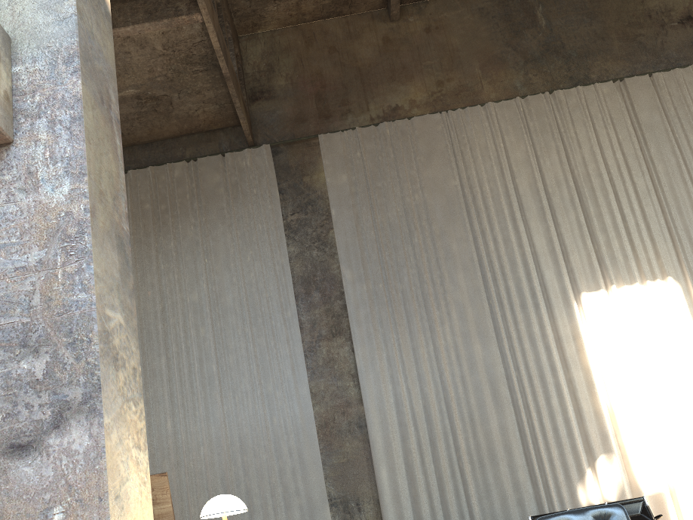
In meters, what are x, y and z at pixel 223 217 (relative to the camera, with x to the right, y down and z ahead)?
(-2.39, -0.80, 13.04)

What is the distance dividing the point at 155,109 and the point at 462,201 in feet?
20.1

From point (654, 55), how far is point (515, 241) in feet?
16.8

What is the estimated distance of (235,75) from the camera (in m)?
12.8

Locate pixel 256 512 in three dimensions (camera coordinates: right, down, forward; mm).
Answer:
(-1532, 4257, 10784)

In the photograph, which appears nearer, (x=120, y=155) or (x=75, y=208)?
(x=75, y=208)

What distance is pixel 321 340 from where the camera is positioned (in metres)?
12.1

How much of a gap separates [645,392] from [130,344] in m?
9.94

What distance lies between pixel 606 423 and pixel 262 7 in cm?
1055

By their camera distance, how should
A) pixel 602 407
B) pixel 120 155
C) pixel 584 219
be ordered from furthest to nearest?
pixel 584 219
pixel 602 407
pixel 120 155

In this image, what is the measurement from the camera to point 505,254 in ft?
40.7

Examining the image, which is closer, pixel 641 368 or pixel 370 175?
pixel 641 368

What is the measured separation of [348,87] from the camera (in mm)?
14232

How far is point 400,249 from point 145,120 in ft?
18.4

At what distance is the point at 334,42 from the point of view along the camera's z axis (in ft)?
48.2

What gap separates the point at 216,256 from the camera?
12.7 m

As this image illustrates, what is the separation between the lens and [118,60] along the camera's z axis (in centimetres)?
1182

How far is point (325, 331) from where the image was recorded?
12.2 m

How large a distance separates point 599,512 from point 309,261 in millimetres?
9186

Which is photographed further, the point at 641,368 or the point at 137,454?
the point at 641,368

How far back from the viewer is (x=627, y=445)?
10.8m

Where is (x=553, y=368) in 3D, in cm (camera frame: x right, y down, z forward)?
(361, 190, 1147)

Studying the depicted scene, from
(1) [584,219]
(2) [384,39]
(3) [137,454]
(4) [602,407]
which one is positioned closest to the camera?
(3) [137,454]
